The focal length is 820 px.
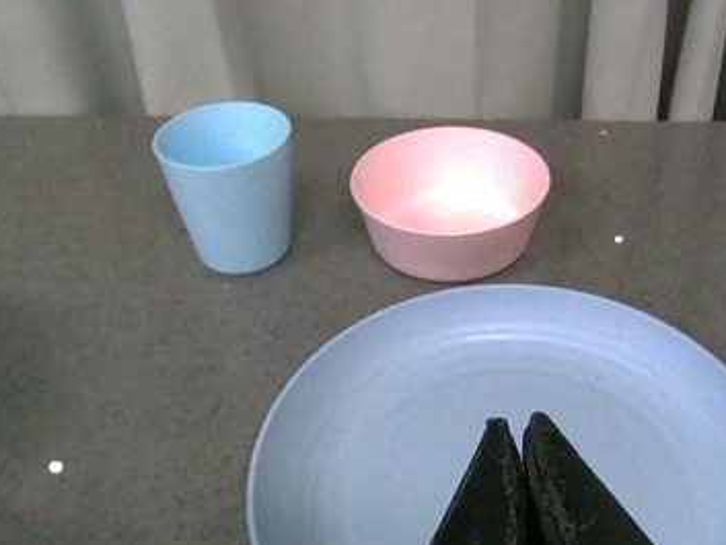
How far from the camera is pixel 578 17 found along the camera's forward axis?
607 millimetres

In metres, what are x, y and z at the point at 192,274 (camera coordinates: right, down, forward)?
(-0.102, 0.001, 0.511)

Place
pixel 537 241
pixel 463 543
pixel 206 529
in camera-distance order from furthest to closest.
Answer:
pixel 537 241 → pixel 206 529 → pixel 463 543

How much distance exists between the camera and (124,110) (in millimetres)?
721

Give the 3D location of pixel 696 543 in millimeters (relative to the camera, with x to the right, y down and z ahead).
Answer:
(136, 111, 324)

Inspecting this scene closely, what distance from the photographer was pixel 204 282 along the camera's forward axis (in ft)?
1.654

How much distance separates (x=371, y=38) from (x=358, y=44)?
0.019 metres

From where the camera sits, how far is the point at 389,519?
1.138ft

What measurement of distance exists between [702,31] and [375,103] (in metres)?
0.256

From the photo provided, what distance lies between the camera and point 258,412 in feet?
1.356

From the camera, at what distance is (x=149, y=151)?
2.102 ft

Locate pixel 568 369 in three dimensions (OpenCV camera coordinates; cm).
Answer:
(10.4, 4.9, 40.6)

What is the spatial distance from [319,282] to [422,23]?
229mm

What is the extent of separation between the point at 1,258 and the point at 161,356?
6.22 inches

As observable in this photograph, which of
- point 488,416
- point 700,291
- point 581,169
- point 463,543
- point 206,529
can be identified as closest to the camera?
point 463,543

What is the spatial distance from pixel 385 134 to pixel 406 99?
0.034 m

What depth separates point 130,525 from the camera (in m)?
0.367

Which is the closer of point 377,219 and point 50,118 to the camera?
point 377,219

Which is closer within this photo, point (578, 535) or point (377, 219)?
point (578, 535)

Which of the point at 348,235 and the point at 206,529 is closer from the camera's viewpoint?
the point at 206,529

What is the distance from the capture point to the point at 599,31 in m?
0.588

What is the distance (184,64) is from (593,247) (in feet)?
1.145

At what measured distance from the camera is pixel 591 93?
62.5cm
